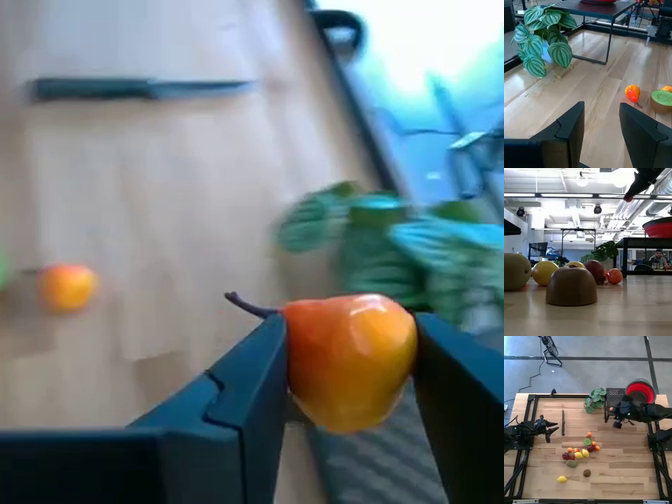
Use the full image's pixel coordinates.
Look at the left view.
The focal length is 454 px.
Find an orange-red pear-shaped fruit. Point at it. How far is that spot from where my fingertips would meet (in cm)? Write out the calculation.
Where the fingertips would meet: at (357, 329), depth ≈ 10.9 cm
Orange-red pear-shaped fruit: at (346, 358), depth ≈ 9.0 cm
Forward = object depth − fingertip depth = 9.0 − 10.9 = -1.9 cm
Right of the fingertips ≈ -0.4 cm
Down from the fingertips ≈ 0.3 cm
Distance = √(forward² + right² + down²) = √((-1.9)² + (-0.4)² + 0.3²) = 2.0 cm
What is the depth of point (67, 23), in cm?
43.1
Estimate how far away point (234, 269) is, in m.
0.39
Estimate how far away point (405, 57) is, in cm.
216.2
